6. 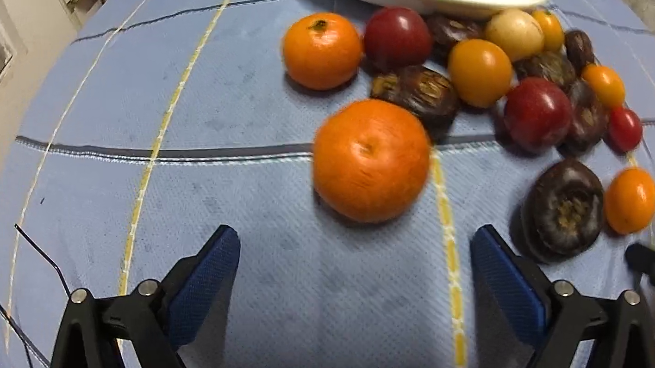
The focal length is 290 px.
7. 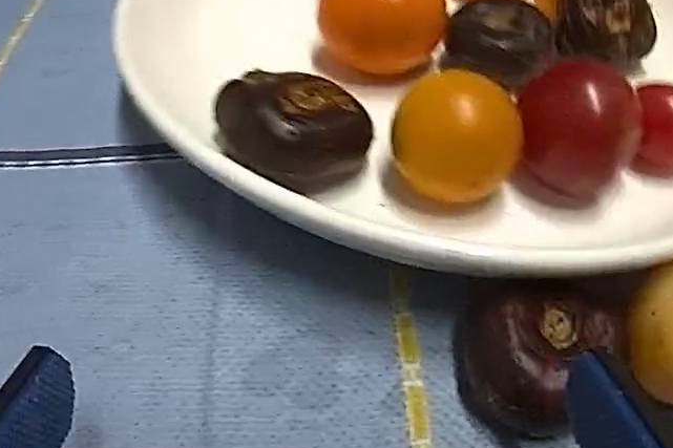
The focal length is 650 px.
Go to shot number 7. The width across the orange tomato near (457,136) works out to 3.6 cm.
